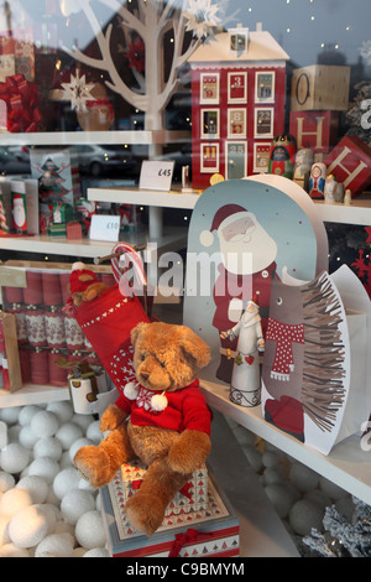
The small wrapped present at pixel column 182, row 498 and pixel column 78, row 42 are 0.8 m apart.
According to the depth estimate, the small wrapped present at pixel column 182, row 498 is 1.1 m from the camera.
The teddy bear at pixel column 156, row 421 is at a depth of 1.2 m.
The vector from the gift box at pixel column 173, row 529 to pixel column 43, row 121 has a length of 0.8 m.
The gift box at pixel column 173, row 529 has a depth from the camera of 1.1 m.
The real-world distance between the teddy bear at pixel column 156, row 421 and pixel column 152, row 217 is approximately 0.5 m.
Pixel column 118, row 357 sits 1.3 m from the camera.
